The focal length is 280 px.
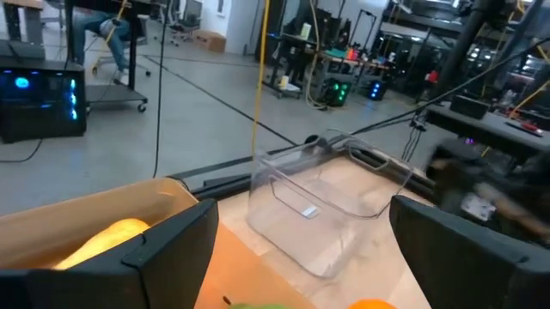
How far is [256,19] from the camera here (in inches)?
213.67

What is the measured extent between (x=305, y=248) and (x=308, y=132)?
275.4 cm

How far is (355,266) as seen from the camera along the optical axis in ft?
1.209

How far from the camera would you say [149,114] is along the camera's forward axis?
8.214 feet

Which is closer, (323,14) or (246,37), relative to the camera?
(323,14)

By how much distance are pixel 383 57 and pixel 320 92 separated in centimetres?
147.7

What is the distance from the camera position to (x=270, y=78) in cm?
445.0

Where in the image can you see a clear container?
[331, 202]

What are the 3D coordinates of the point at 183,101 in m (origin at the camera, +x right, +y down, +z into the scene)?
(-1.005, -0.597, 2.974)

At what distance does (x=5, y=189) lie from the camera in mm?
1353

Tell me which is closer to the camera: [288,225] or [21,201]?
[288,225]

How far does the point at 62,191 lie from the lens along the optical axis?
4.679 ft

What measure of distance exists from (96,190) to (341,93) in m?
3.598

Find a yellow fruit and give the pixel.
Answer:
(108,240)

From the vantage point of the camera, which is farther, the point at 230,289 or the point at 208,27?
the point at 208,27

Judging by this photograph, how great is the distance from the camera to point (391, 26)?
14.951 feet

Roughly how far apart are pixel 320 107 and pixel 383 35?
176.7 centimetres

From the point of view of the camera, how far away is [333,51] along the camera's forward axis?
412.1cm

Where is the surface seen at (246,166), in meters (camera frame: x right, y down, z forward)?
(-0.237, 0.066, 2.126)
